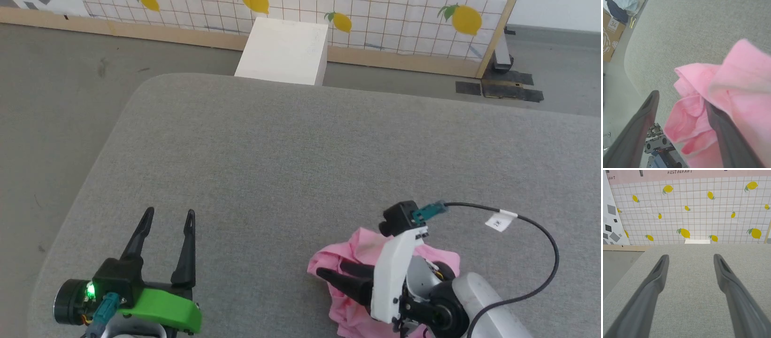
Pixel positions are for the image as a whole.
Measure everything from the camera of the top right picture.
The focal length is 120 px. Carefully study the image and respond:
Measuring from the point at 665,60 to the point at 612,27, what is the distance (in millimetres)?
1522

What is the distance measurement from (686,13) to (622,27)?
148.4cm

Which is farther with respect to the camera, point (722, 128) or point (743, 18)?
point (743, 18)

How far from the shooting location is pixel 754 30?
0.142 meters

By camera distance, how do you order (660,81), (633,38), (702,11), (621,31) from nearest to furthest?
(702,11) → (660,81) → (633,38) → (621,31)

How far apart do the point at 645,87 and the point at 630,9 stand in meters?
1.177

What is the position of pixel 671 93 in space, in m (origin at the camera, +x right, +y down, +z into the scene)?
(-0.029, 0.017, 0.205)

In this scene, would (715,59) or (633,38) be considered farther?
(633,38)

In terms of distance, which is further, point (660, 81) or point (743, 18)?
point (660, 81)

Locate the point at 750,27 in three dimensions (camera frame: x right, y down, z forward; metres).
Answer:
(0.077, -0.069, 0.146)

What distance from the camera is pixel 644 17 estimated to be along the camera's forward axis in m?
0.367

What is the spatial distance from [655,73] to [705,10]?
156mm

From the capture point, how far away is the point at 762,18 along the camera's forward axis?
0.139 m

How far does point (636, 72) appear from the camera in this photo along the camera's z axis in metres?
0.315

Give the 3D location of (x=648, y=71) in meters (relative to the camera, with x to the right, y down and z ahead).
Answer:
(-0.097, -0.030, 0.279)

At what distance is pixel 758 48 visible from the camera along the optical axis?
13.6 cm

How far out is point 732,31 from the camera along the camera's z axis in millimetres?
159

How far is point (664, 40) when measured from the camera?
260mm

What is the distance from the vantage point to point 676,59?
0.220m

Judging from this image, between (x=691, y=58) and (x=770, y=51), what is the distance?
106mm

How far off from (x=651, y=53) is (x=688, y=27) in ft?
0.400

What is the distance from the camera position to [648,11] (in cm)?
36.4

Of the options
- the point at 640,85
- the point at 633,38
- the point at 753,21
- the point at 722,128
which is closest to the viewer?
the point at 722,128
